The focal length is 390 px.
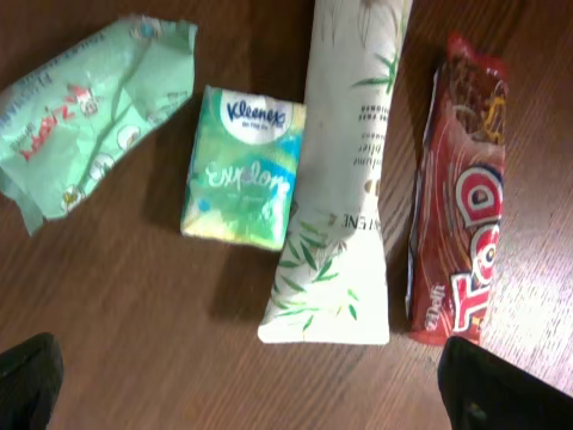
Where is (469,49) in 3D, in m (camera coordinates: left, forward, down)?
(-0.105, 0.233, -0.095)

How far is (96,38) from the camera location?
16.0cm

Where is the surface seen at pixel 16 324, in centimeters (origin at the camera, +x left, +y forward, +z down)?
(14.2, 19.0, 5.8)

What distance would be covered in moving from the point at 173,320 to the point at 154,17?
170 millimetres

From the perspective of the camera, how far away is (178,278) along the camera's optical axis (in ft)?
0.687

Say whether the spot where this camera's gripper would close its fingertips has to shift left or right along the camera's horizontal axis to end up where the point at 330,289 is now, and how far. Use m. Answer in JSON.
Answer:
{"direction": "right", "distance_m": 0.030}

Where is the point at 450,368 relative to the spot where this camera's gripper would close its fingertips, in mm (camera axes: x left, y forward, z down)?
(-48, 0, 1)

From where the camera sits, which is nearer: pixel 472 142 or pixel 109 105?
pixel 109 105

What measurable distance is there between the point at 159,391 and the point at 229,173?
0.125 metres

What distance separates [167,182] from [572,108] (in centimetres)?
26.4

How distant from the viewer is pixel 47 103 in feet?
0.492

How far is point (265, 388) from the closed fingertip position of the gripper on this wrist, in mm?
140

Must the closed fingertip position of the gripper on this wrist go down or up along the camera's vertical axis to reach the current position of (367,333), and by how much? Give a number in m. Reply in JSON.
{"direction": "down", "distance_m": 0.027}

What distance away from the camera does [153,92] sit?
16.4 cm

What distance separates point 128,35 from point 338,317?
0.163 m

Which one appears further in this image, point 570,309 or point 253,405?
point 570,309

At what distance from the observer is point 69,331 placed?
0.196 meters

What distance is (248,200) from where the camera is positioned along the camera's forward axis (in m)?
0.188

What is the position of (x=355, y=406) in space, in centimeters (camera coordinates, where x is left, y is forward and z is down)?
(-4.0, 23.0, 11.2)

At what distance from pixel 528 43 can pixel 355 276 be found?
0.201m

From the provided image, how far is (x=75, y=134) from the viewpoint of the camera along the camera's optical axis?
15.7 centimetres

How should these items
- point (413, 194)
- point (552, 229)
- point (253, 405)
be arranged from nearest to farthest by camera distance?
point (253, 405) < point (413, 194) < point (552, 229)

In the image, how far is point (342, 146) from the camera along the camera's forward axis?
0.188 m

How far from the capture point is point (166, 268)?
0.683ft

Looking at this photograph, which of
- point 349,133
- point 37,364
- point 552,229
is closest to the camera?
point 37,364

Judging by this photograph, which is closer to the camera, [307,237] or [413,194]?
[307,237]

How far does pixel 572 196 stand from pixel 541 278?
2.28 inches
